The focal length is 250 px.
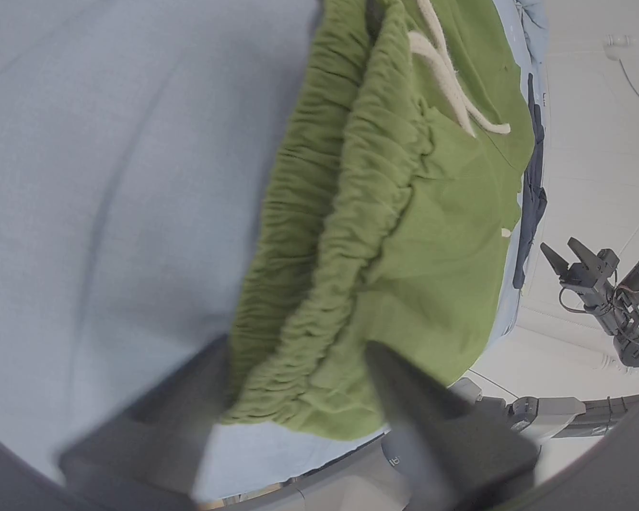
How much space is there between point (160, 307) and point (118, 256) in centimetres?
2.1

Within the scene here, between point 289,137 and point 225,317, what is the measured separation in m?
0.070

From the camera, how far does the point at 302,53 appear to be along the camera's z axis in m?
0.076

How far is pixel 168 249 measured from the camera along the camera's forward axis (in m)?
0.068

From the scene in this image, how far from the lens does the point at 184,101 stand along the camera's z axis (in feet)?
0.190

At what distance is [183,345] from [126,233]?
0.044m

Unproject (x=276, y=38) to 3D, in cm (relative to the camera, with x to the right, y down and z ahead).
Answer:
(-1.4, -7.8, 6.8)

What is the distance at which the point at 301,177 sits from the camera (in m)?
0.081

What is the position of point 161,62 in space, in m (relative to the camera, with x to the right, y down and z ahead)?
(-0.046, -0.055, 0.049)

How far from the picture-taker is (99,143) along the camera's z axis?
47 millimetres

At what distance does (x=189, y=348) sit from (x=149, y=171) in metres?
0.062

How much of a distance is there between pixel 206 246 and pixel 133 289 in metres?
0.027

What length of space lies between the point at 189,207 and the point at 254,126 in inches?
1.38

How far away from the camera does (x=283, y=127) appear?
0.081 meters

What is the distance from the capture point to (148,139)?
0.055 metres

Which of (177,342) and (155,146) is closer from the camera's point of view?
(155,146)

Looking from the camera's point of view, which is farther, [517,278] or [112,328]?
[517,278]

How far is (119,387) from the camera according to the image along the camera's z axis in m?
0.067

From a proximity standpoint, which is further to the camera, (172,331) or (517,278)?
(517,278)

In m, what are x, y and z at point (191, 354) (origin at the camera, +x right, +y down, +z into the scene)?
(-0.046, 0.038, 0.084)

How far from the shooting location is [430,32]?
89 millimetres
